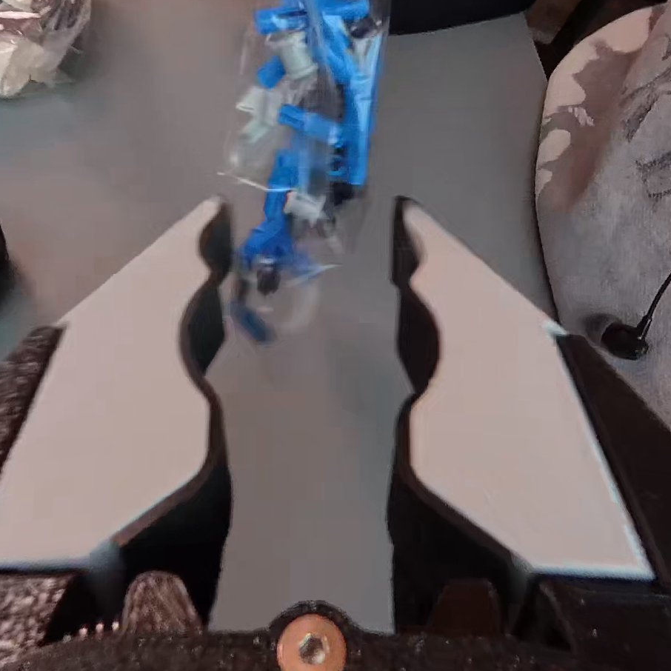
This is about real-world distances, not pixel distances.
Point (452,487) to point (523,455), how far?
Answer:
The 3D distance between point (452,487) and point (523,455) comes to 1.1 cm.
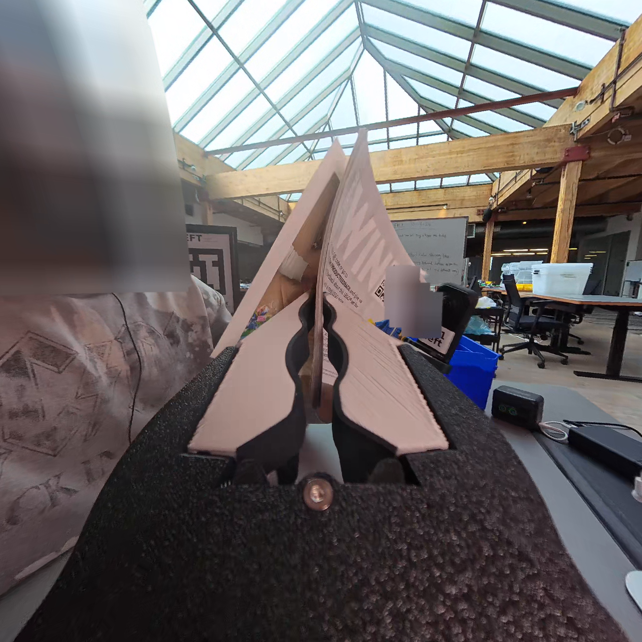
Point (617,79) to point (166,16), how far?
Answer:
The 3D distance between point (617,79) and point (166,16) comes to 601.8 cm.
